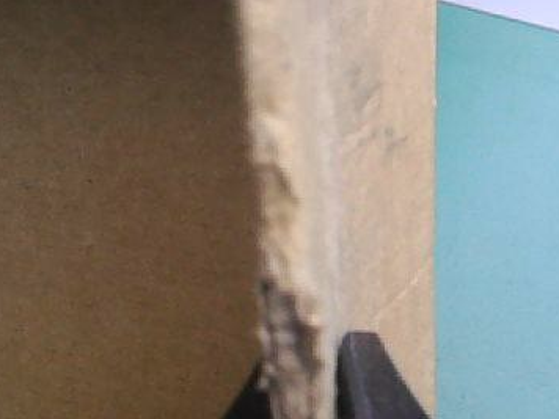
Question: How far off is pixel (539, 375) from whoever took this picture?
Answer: The depth is 50.7 cm.

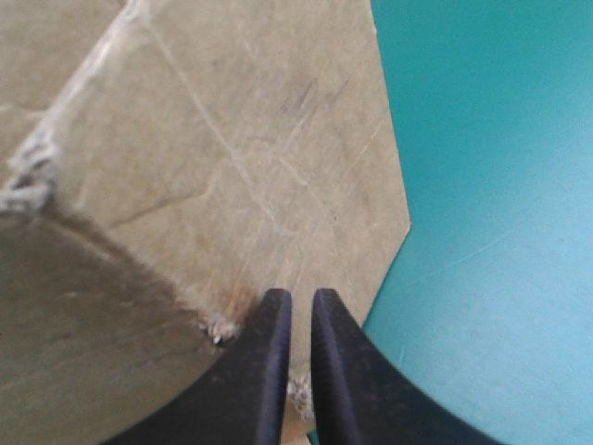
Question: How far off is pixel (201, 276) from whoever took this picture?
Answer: The depth is 10.1 cm.

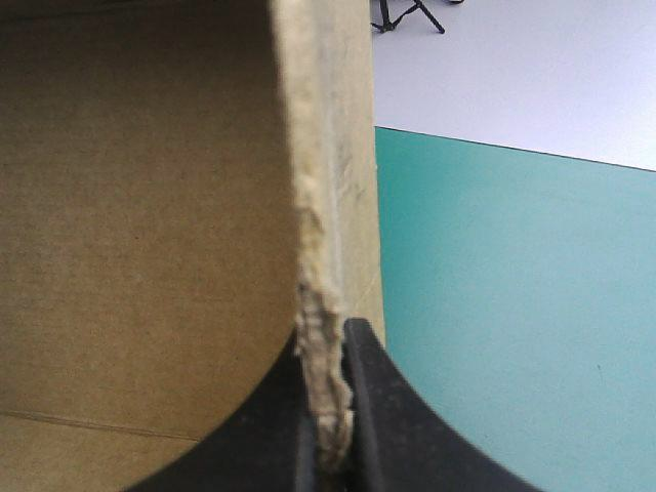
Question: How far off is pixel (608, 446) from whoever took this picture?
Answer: The depth is 39.0 cm.

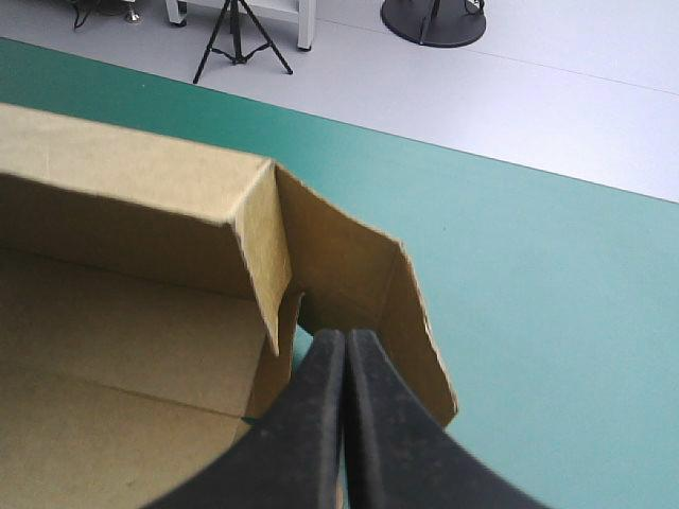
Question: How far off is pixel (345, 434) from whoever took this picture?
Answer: The depth is 10.9 cm.

